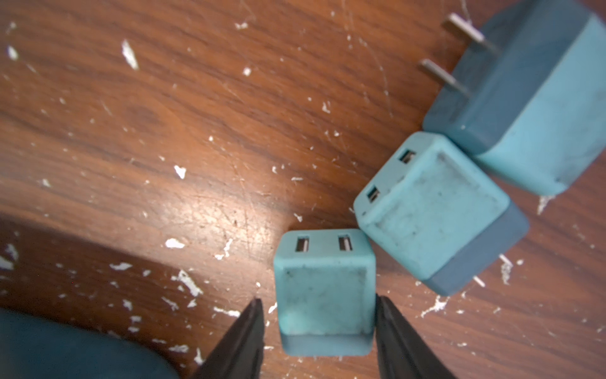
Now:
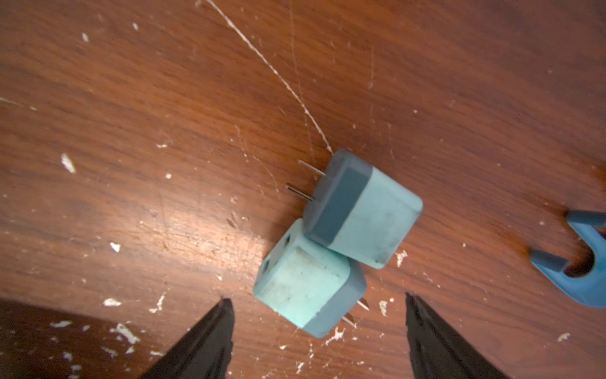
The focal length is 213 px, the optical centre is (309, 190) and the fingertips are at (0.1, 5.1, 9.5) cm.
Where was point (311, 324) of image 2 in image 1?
[441, 275]
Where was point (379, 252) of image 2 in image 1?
[566, 164]
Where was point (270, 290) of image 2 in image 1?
[390, 219]
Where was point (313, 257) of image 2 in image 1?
[462, 168]
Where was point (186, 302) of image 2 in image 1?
[257, 249]
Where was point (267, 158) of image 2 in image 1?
[378, 42]
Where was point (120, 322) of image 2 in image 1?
[182, 269]
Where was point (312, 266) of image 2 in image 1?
[458, 183]
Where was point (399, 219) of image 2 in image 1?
out of view
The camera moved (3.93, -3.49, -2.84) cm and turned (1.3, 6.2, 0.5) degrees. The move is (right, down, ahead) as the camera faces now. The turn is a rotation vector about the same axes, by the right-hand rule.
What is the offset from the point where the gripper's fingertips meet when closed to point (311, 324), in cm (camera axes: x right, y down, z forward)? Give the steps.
Same point in image 1: (441, 275)
Lens distortion: small
With the camera's turn undone = (441, 275) rotated by (-1.3, -6.2, -0.5) degrees = (413, 275)
Disparity in x = 413 − 311 = 102 px
Pixels from centre = 413 − 309 = 104 px
Depth = (focal length × move right − pixels from centre × move ahead) ÷ disparity = (213 × 3.93 − 104 × (-2.84)) ÷ 102 = (837.09 − (-295.36)) ÷ 102 = 1132.45 ÷ 102 = 11.1 cm
Right of the camera ≈ 0.1 cm
Down from the camera ≈ 6.5 cm
From the fingertips = (right, down, depth) − fingertips = (0.1, 6.5, 11.1) − (0.1, 5.1, 9.5) = (0.0, 1.4, 1.6) cm
Would closing now pinch that exact spot? no
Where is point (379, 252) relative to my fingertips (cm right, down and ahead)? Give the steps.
Same point in image 1: (566, 164)
Lens distortion: small
With the camera's turn undone = (566, 164) rotated by (-1.3, -6.2, -0.5) degrees = (515, 170)
Disparity in x = 515 − 379 = 136 px
Pixels from centre = 515 − 309 = 206 px
Depth = (focal length × move right − pixels from centre × move ahead) ÷ disparity = (213 × 3.93 − 206 × (-2.84)) ÷ 136 = (837.09 − (-585.04)) ÷ 136 = 1422.13 ÷ 136 = 10.5 cm
Right of the camera ≈ 3.4 cm
Down from the camera ≈ 2.8 cm
From the fingertips = (right, down, depth) − fingertips = (3.4, 2.8, 10.5) − (0.1, 5.1, 9.5) = (3.3, -2.3, 1.0) cm
Would closing now pinch that exact spot? no
